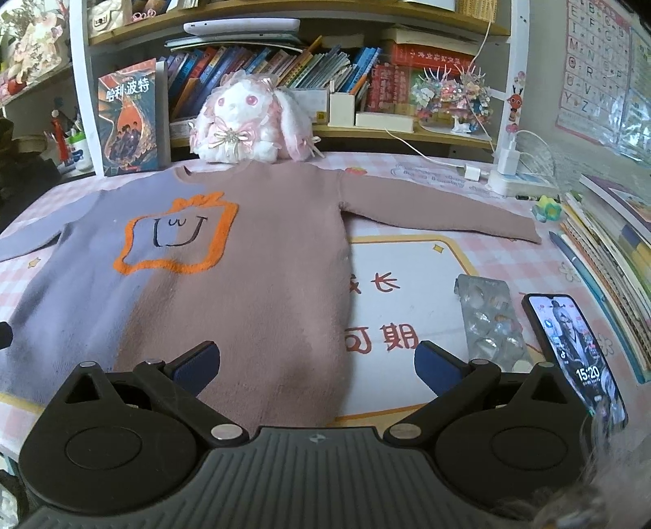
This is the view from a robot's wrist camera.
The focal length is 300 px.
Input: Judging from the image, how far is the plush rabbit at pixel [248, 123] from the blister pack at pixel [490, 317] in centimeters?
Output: 45.5 centimetres
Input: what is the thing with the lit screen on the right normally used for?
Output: it's used for calling, messaging and running apps.
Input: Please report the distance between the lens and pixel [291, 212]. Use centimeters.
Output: 35.1 centimetres
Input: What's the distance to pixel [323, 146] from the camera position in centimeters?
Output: 58.3 centimetres
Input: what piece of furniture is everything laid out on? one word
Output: desk
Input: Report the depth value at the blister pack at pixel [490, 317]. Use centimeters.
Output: 22.7 centimetres
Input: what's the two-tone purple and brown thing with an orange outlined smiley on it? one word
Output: sweater
